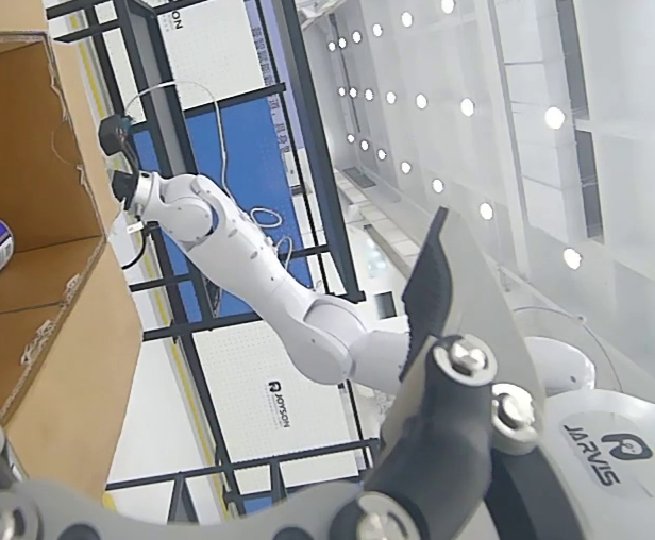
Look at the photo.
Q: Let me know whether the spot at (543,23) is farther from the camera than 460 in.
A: no
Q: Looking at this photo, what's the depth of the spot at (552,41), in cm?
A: Approximately 483.3 cm.
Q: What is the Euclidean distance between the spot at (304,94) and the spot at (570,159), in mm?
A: About 4744 mm.
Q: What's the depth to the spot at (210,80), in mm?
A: 3044 mm, roughly.
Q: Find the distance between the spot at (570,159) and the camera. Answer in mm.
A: The depth is 5206 mm.
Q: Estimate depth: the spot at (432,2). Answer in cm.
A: I'd say 569.6 cm.
